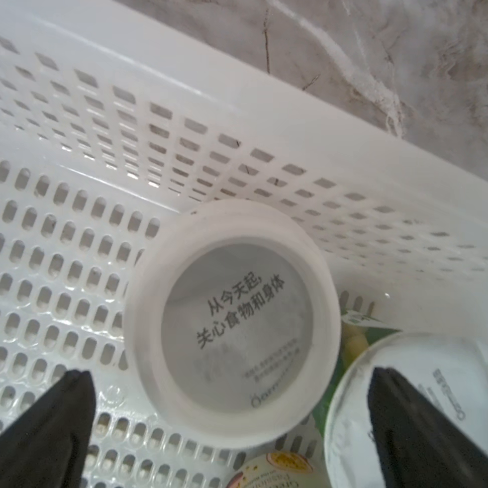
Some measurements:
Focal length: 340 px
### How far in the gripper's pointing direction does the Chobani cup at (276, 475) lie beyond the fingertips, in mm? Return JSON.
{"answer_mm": 29}

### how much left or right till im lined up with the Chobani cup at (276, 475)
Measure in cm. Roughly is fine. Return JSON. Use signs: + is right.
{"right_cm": 2}

